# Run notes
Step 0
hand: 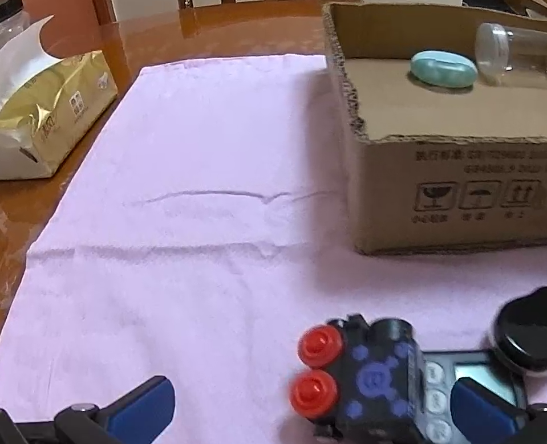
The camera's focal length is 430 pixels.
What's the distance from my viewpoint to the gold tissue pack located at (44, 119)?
30.4 cm.
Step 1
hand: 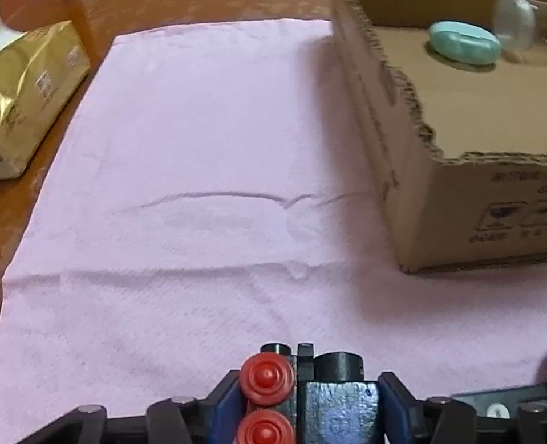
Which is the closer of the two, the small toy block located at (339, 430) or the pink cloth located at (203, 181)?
The small toy block.
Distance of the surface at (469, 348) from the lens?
16.9 cm.
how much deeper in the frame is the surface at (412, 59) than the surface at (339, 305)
10.7 cm.
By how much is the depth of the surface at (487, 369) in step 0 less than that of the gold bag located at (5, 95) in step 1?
7.7 cm.
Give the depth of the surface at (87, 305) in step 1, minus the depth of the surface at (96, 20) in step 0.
-170.9 cm.
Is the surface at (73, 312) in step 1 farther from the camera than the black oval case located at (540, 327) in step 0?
Yes.
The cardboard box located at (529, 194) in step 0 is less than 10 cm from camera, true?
No.
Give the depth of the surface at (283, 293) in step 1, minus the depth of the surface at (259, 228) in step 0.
-5.7 cm.
